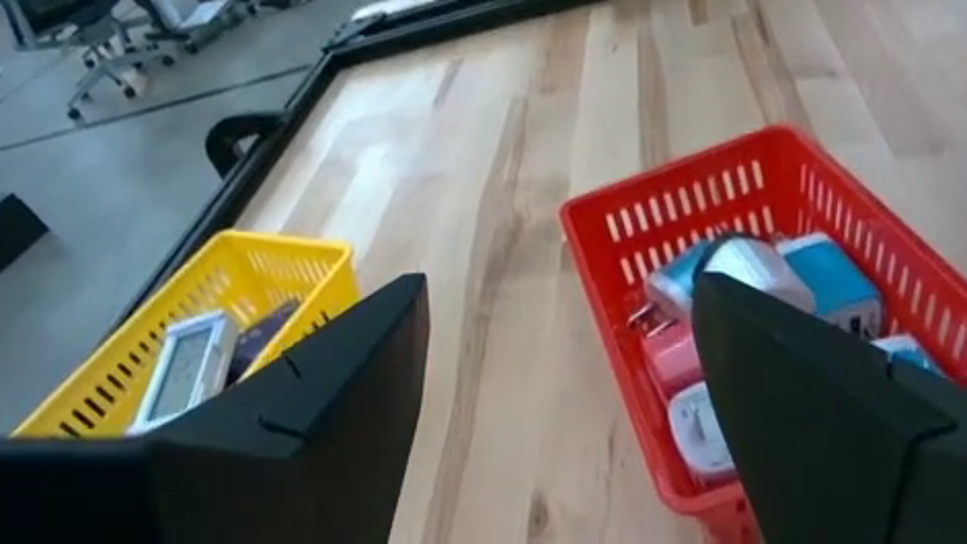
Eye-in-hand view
fingertips to the red tray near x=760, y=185 = 0.228 m
